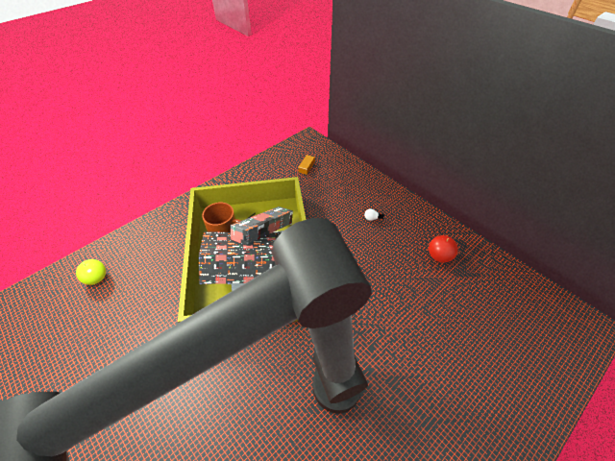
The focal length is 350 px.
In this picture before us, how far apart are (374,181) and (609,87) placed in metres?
0.574

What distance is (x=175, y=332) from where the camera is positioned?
0.345 meters

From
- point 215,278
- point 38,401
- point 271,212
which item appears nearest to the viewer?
point 38,401

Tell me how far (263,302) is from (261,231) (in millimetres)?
485

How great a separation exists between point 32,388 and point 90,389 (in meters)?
0.522

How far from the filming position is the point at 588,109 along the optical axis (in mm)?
709

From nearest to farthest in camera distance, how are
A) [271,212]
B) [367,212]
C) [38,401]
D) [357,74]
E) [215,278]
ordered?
1. [38,401]
2. [215,278]
3. [271,212]
4. [367,212]
5. [357,74]

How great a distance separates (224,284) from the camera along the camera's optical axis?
85.7cm

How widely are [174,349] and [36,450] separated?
18.5 centimetres

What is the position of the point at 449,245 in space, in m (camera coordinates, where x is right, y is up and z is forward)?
(0.345, -0.036, 0.852)

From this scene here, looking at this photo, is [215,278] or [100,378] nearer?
[100,378]

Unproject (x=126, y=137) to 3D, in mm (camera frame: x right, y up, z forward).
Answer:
(-1218, 624, 2354)

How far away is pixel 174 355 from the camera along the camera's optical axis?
1.100 ft

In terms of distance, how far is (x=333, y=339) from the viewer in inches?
16.44

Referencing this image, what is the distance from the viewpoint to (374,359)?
2.428 feet

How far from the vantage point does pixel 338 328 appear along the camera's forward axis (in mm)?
399

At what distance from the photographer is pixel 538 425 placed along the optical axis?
0.658m

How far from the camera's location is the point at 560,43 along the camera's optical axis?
68.7 centimetres

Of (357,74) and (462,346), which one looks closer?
(462,346)

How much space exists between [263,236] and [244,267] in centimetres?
11.8

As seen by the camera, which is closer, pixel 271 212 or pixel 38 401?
pixel 38 401

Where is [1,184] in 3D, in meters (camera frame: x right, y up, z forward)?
(-1.812, 0.270, 2.072)

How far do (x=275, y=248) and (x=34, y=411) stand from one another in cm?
31.3
